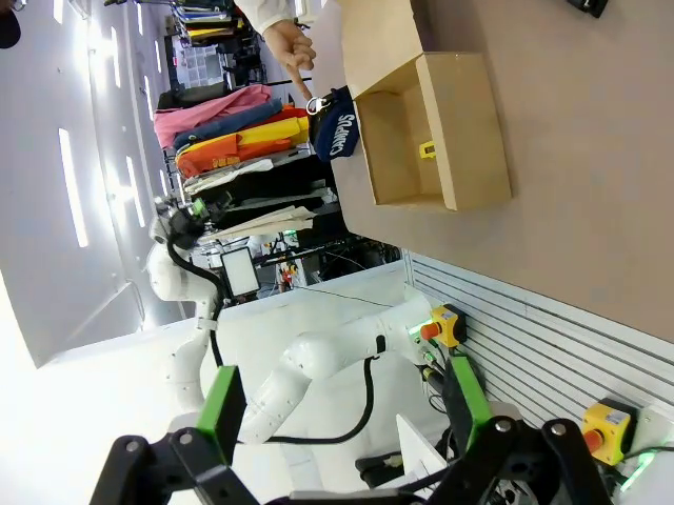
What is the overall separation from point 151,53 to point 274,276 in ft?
17.24

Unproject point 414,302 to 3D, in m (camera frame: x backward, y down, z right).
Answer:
(-1.034, 0.118, 0.211)

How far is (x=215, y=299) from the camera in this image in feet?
3.19

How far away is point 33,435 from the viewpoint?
1.65 m

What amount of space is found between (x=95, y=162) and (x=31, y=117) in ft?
4.76

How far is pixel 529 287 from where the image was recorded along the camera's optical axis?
43.5 centimetres

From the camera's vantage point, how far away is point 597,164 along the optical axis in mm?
289

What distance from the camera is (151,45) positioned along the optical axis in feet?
18.82

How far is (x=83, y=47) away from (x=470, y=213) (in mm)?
4765

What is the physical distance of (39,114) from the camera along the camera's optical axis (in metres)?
2.23

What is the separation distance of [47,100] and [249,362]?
111.28 inches

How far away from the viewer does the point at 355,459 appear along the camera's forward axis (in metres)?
2.28

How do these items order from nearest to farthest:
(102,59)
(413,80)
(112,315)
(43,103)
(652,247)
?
(652,247) < (413,80) < (43,103) < (112,315) < (102,59)

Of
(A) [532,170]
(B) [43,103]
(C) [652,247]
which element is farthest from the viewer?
(B) [43,103]

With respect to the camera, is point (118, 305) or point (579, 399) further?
point (118, 305)

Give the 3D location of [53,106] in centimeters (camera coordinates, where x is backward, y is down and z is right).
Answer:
(-248.9, -135.1, -250.9)

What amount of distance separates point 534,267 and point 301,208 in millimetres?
1793

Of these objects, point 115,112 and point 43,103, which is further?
point 115,112

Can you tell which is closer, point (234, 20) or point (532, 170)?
point (532, 170)

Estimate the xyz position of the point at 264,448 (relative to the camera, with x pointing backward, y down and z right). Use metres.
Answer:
(-2.148, 1.177, -0.455)

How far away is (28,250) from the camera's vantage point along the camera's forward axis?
192.9 centimetres

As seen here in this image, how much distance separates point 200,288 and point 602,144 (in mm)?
913

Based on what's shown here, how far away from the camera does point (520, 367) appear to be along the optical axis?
2.293 ft
